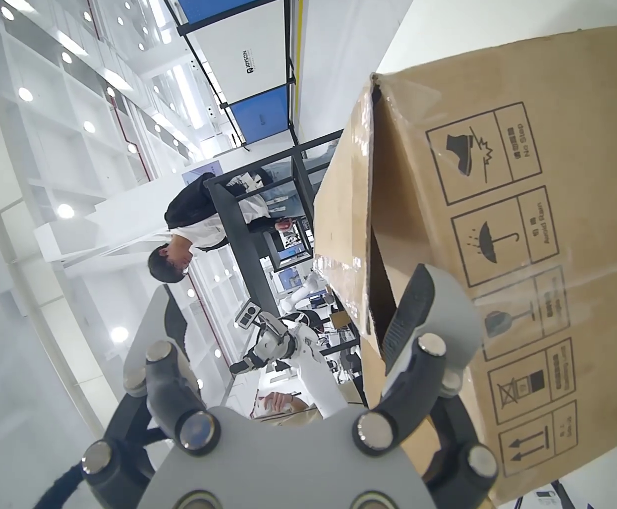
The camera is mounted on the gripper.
- more distant of the spot at (314, 27) / the spot at (383, 173): the spot at (314, 27)
- more distant of the spot at (466, 223) / the spot at (358, 135): the spot at (358, 135)
- more distant of the spot at (430, 443) / the spot at (247, 227): the spot at (247, 227)
- 3D dist the spot at (466, 223) to the spot at (247, 227): 1180 mm
- camera-to-spot at (434, 393) distance: 68 mm
- the spot at (358, 135) distance from the spot at (383, 173): 26 mm
- straight-line distance the spot at (434, 393) to the spot at (430, 443): 180 mm
